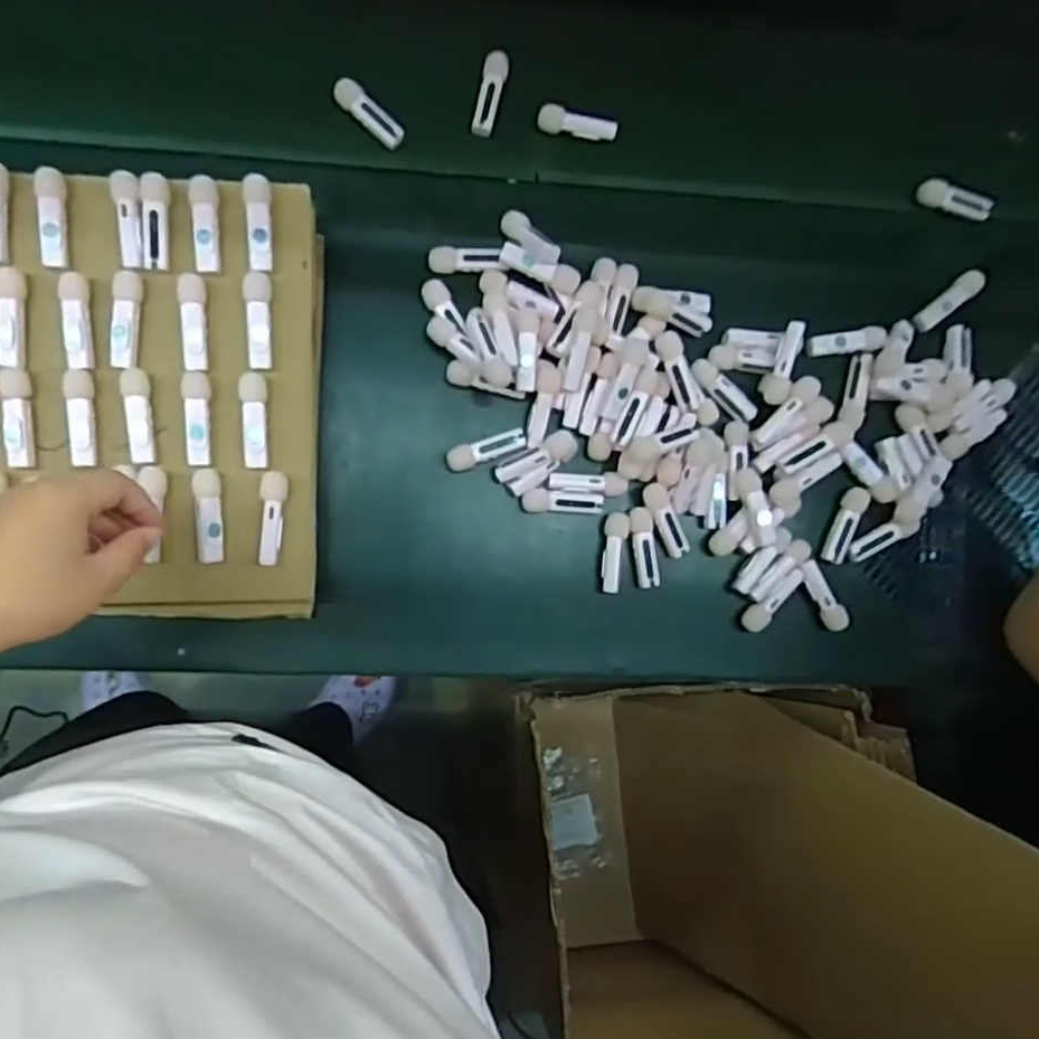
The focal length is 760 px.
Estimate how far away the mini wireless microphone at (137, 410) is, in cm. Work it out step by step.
Edges: (132, 368), (146, 464)
Physical size parallel to the image plane ≈ 6.8 cm
Size in the image = √((146 − 132)² + (464 − 368)²) = 97 px
Depth = focal length × physical size ÷ size in the image = 760 × 6.8 ÷ 97 = 53.3 cm
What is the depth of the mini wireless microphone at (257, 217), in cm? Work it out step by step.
Edges: (256, 173), (259, 271)
Physical size parallel to the image plane ≈ 6.8 cm
Size in the image = √((259 − 256)² + (271 − 173)²) = 98 px
Depth = focal length × physical size ÷ size in the image = 760 × 6.8 ÷ 98 = 52.7 cm
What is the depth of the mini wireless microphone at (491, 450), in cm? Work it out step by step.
Edges: (446, 463), (526, 438)
Physical size parallel to the image plane ≈ 6.8 cm
Size in the image = √((526 − 446)² + (463 − 438)²) = 84 px
Depth = focal length × physical size ÷ size in the image = 760 × 6.8 ÷ 84 = 61.5 cm
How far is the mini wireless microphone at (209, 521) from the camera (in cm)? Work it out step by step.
Edges: (204, 468), (212, 564)
Physical size parallel to the image plane ≈ 6.7 cm
Size in the image = √((212 − 204)² + (564 − 468)²) = 96 px
Depth = focal length × physical size ÷ size in the image = 760 × 6.7 ÷ 96 = 53.0 cm
